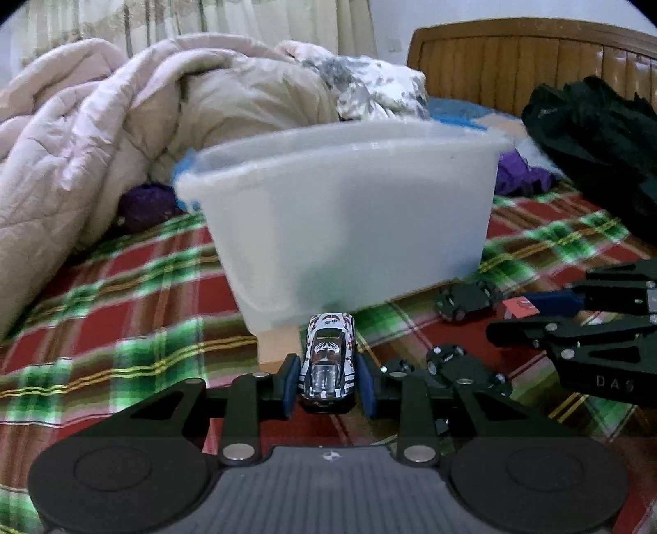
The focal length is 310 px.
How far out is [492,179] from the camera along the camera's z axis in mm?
230

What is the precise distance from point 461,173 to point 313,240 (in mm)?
130

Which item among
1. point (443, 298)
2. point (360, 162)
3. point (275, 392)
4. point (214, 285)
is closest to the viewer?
point (275, 392)

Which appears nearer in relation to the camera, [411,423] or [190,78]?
[411,423]

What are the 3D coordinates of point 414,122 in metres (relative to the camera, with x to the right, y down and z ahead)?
(0.107, -0.209, 0.328)

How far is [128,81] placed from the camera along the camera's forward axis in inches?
14.43

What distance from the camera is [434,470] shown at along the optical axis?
2.15 inches

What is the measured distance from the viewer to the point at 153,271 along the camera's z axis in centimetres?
36.2

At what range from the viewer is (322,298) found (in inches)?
9.54

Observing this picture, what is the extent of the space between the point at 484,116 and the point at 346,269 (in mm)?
914

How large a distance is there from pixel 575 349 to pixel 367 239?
0.159 metres

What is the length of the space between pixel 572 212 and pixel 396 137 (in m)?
0.361

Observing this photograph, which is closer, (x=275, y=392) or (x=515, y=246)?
(x=275, y=392)

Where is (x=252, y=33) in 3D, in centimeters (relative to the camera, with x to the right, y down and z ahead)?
(-47.3, -161.5, 136.2)

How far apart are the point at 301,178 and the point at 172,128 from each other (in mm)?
473

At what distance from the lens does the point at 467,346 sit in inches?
8.39

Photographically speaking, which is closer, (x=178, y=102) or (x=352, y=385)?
(x=352, y=385)

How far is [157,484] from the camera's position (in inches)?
1.78

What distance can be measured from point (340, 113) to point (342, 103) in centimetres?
2.3

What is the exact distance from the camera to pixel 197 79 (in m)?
0.453

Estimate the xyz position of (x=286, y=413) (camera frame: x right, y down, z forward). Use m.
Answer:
(-0.014, 0.041, 0.098)

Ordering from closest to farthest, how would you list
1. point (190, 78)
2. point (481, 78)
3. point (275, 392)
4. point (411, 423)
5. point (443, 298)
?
point (411, 423), point (275, 392), point (443, 298), point (190, 78), point (481, 78)

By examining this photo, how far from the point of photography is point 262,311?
232 millimetres
